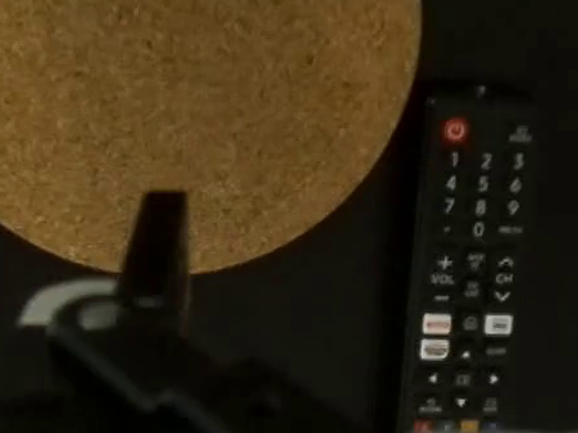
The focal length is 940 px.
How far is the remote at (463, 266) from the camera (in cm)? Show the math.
Actual size ≈ 4.0 cm
Edge pixels: (411, 261), (517, 272)
Apparent size = √((517 - 411)² + (272 - 261)²) = 107 px
Distance from the camera = focal length · actual size / apparent size = 940 · 4.0 / 107 = 35.1 cm
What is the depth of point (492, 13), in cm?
34.7
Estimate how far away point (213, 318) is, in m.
0.354
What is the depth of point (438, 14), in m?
0.345
